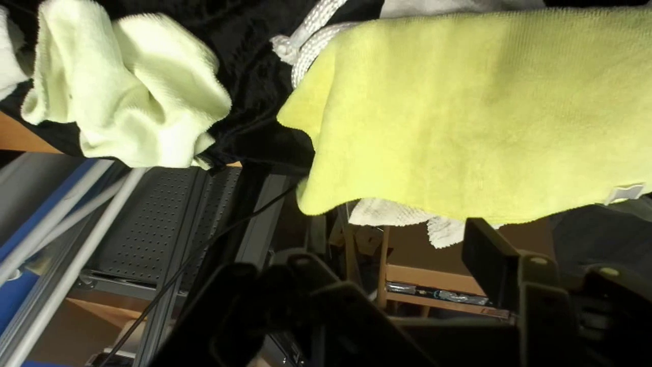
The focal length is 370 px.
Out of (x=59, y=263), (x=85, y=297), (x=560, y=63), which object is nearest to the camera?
(x=560, y=63)

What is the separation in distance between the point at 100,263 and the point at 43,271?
262 millimetres

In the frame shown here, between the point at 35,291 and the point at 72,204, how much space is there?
0.345m

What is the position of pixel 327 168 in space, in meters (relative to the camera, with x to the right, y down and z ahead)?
(0.000, -0.014, 0.299)

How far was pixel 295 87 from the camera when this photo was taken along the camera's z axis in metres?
0.334

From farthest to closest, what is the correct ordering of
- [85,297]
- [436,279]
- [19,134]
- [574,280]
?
1. [85,297]
2. [436,279]
3. [19,134]
4. [574,280]

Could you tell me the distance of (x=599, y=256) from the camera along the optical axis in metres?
2.162

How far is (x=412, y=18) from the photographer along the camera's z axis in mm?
247

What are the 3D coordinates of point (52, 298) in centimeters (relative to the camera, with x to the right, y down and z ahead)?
(-74.5, 30.5, 101.2)

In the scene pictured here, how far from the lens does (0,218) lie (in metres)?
1.072

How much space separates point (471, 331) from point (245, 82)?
0.313m

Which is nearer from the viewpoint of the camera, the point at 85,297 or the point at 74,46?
the point at 74,46

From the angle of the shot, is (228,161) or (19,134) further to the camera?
(19,134)

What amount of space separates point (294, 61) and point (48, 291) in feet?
3.687

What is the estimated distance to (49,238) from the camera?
3.517 ft

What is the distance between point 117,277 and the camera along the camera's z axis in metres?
1.036

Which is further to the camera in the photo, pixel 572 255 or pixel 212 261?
pixel 572 255

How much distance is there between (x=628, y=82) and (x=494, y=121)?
72 mm

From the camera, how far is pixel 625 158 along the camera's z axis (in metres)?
0.238

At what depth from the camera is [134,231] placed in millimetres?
1115

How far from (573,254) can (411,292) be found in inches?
71.93

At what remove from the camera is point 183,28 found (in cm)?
31.1

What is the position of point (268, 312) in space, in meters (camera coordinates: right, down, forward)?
(-0.018, 0.039, 0.113)
